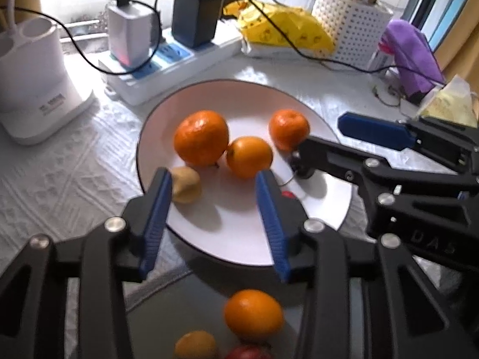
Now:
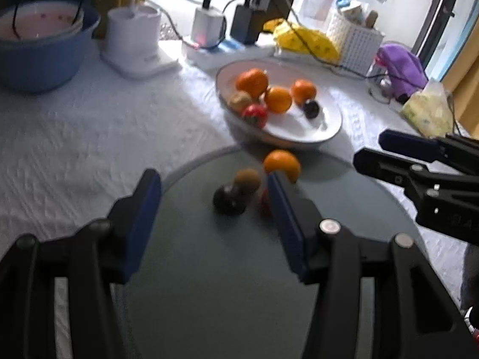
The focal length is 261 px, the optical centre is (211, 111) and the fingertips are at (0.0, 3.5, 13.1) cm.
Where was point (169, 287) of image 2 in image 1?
out of view
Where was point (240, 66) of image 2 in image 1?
[185, 99]
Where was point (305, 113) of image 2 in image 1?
[295, 172]
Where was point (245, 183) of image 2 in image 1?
out of view
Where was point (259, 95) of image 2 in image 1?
[218, 157]
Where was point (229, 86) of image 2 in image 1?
[167, 144]
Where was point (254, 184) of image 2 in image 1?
out of view
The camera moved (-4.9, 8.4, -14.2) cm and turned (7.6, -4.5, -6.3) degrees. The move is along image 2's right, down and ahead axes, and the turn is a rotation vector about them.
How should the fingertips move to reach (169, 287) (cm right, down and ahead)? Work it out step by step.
In image 1: out of view, so can't triangulate
Depth by eye ≈ 14.9 cm
Right of the camera ≈ -2.9 cm
Down from the camera ≈ 12.1 cm
From the fingertips = (right, down, depth) - fingertips = (-2.9, 12.1, 14.9) - (0.0, 3.5, 13.1) = (-2.9, 8.6, 1.8) cm
If I closed now, would that point be between the fingertips? no
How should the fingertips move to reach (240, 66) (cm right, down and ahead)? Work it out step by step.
In image 1: (185, 99)
Lens distortion: small
With the camera's turn undone = (185, 99) rotated by (-7.6, 4.5, 6.3) degrees = (205, 132)
Disparity in y = 132 - 66 = 66 px
Pixels from centre = 132 - 111 = 21 px
Depth = (focal length · move down - pixels from centre · move ahead) / disparity = (261 · 8.4 - 21 · (-14.2)) / 66 = (2192.4 - (-298.2)) / 66 = 2490.6 / 66 = 37.7 cm
Right of the camera = (x - centre x) · depth / focal length = (240 - 211) · 37.7 / 261 = 4.2 cm
Down from the camera = (y - centre y) · depth / focal length = (66 - 111) · 37.7 / 261 = -6.5 cm
From the fingertips = (right, down, depth) - fingertips = (4.2, -6.5, 37.7) - (0.0, 3.5, 13.1) = (4.2, -10.0, 24.6) cm
If I closed now, would that point be between the fingertips? no
